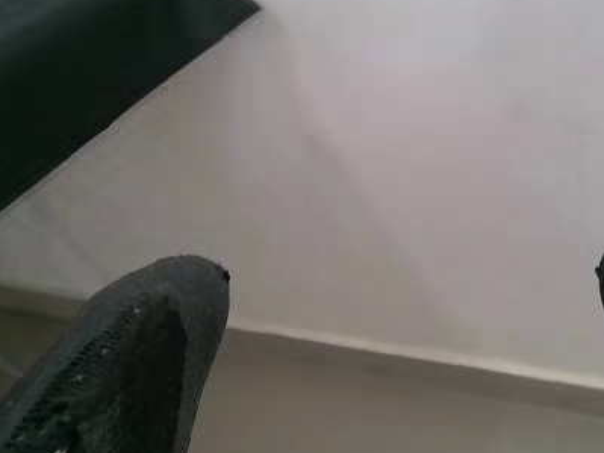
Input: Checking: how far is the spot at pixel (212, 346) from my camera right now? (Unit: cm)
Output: 9.8 cm.
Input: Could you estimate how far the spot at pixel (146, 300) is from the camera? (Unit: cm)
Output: 8.0 cm.
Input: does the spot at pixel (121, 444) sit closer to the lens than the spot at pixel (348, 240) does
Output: Yes.
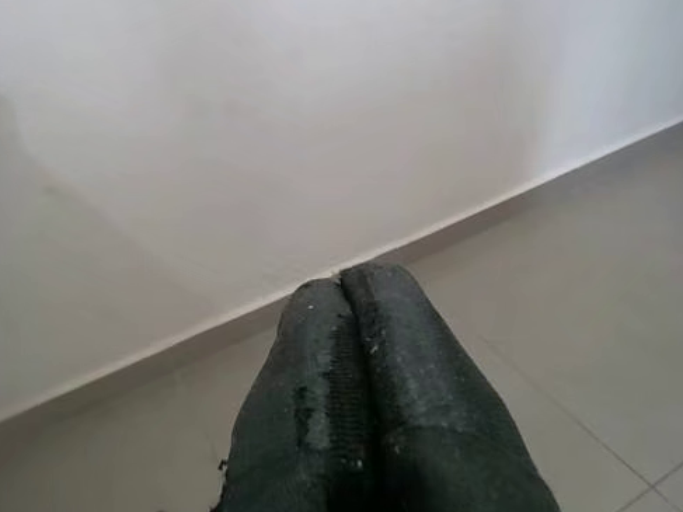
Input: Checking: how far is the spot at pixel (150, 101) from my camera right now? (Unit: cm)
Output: 81.7 cm.
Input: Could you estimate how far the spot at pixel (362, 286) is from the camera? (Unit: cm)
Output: 8.7 cm.
